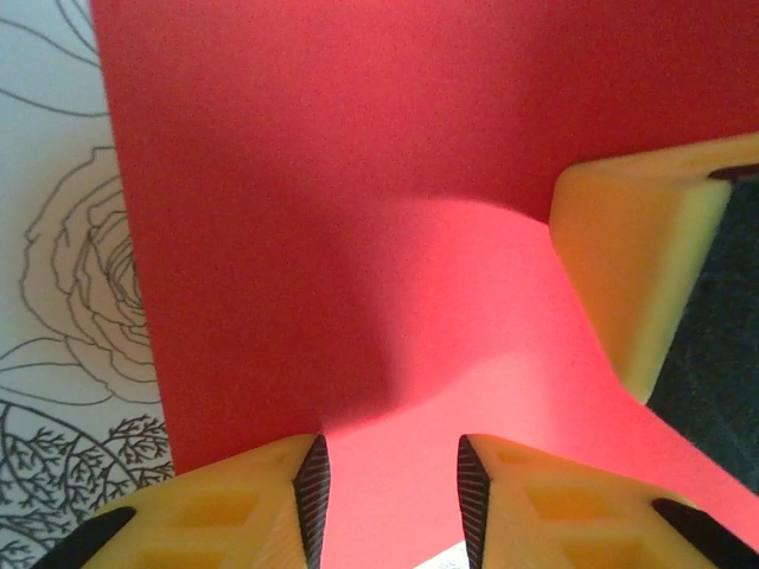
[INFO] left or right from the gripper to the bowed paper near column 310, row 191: Left.
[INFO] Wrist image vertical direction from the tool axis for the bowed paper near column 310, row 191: Up.
